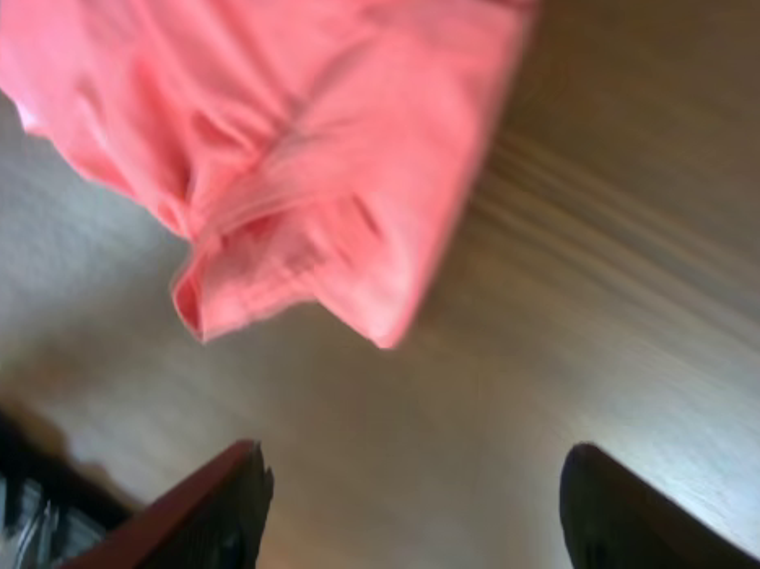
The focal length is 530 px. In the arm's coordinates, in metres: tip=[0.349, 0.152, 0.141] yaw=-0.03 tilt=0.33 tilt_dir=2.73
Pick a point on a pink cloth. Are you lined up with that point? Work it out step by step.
Pink cloth: pixel (272, 106)
Going straight down, the gripper lands at: (519, 255)
Error right in the image ≈ -0.091 m
Error up in the image ≈ 0.062 m
Image right, in the arm's axes = (cos(yaw), sin(yaw)) = (cos(-0.03), sin(-0.03)) = (1.000, -0.030)
Image up, in the arm's axes = (-sin(yaw), cos(yaw)) = (0.030, 1.000)
Move = error right * image right + error up * image up = -0.091 * (1.000, -0.030) + 0.062 * (0.030, 1.000) = (-0.089, 0.065) m
New position = tip + move = (0.349, 0.152) + (-0.089, 0.065) = (0.260, 0.217) m
Distance to move = sqrt((-0.089)^2 + 0.065^2) = 0.110 m
Lined up (within 0.02 m)? 0.110 >= 0.02, so no
